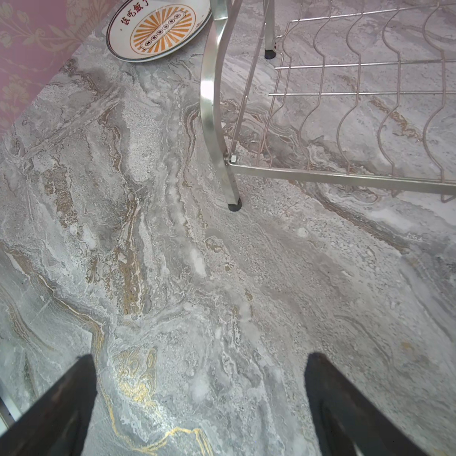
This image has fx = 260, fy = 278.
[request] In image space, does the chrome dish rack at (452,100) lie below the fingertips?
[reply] No.
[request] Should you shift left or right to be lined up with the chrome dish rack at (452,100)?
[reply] Right.
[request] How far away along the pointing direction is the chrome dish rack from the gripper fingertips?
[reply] Approx. 24.2 centimeters.
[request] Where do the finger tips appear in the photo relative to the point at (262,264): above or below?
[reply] Below.
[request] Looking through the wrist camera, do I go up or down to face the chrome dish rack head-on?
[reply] Up.
